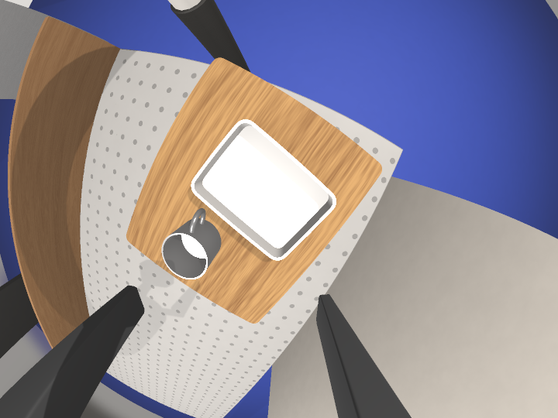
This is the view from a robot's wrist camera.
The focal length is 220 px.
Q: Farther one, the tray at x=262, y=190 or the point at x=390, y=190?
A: The point at x=390, y=190.
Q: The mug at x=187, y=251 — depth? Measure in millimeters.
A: The mug at x=187, y=251 sits about 433 millimeters away.
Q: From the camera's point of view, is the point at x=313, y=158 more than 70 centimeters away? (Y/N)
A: N.
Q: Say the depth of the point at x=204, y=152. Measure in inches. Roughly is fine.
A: Maybe 15 inches.
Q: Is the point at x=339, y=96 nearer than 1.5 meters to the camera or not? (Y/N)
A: Y.
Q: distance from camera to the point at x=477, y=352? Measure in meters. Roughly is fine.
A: 0.24 meters, roughly.
